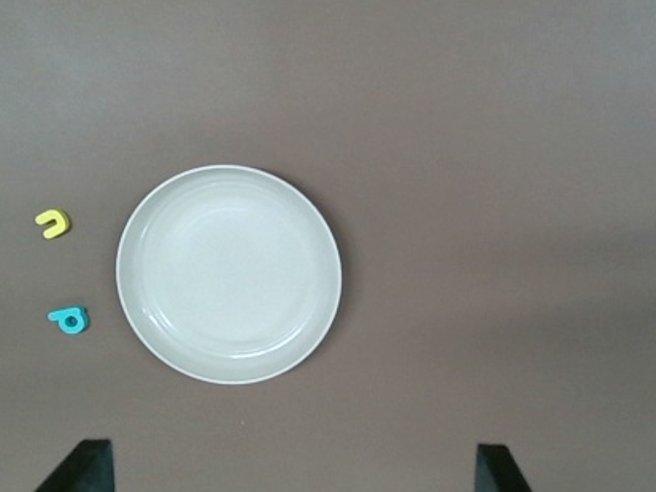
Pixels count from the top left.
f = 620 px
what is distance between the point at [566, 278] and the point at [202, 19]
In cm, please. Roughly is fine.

40 centimeters

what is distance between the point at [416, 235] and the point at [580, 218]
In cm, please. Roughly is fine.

15 centimeters

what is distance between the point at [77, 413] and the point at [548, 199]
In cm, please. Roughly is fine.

49 centimeters

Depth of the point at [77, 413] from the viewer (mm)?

601 millimeters

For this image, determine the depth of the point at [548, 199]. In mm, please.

542 millimeters

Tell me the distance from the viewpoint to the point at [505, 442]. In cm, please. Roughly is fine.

59 centimeters

